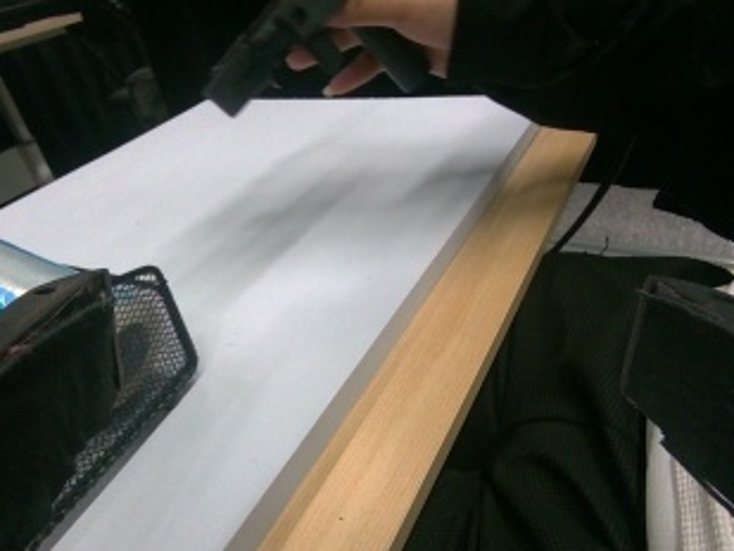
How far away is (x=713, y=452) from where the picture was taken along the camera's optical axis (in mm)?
76

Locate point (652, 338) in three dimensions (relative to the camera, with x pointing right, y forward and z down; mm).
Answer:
(45, 85, 10)

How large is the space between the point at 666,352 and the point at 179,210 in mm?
454

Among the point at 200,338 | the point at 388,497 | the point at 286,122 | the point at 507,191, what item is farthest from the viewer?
the point at 286,122

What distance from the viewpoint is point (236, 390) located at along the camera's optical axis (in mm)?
273

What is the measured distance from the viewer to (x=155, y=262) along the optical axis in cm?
39.7

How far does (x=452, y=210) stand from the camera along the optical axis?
15.71 inches

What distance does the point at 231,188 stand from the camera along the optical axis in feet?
1.611

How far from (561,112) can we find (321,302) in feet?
0.712

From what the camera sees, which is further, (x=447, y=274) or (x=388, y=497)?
(x=447, y=274)

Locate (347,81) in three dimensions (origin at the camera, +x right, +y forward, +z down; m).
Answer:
(-0.015, 0.382, -0.144)

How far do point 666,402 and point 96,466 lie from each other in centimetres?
23.0

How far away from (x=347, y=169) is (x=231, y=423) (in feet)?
0.975

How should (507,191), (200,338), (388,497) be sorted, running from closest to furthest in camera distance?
(388,497) → (200,338) → (507,191)

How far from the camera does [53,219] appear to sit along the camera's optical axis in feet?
1.636

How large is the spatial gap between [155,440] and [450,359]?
0.163 meters

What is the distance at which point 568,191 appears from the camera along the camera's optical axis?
0.431m

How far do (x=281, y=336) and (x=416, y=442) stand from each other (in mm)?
101

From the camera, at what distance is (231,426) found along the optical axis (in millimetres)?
253

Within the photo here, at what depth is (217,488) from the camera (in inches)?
8.86

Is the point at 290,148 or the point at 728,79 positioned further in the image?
the point at 290,148

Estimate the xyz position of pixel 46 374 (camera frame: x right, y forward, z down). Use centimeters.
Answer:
(-4.2, 6.4, 1.3)

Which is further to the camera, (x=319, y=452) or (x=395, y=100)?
(x=395, y=100)
